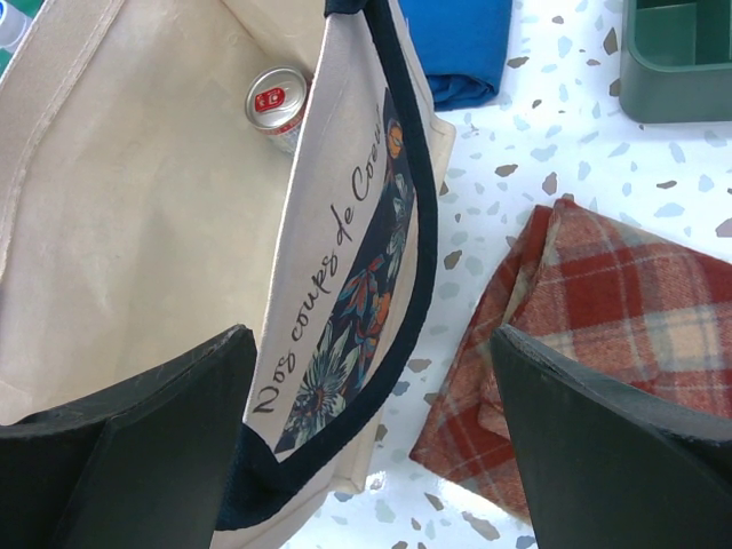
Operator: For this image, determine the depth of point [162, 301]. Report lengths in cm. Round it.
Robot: Somewhere near 33 centimeters.
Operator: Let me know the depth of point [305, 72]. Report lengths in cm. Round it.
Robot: 33 centimeters.
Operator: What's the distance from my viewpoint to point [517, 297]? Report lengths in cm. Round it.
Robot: Depth: 34 centimeters.
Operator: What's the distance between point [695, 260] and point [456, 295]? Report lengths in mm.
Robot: I'd say 174 millimeters.
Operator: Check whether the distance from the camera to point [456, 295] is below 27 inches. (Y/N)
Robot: Y
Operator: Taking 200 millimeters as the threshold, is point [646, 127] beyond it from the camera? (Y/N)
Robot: Y
